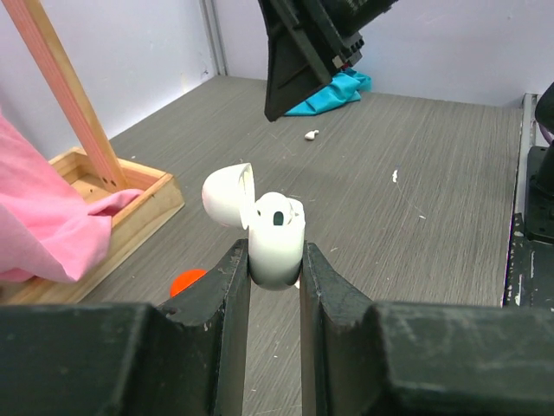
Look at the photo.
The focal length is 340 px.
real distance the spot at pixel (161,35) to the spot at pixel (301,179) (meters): 0.523
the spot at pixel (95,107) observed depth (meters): 0.673
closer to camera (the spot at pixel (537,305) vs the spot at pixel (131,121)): spot at pixel (537,305)
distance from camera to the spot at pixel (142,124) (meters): 0.720
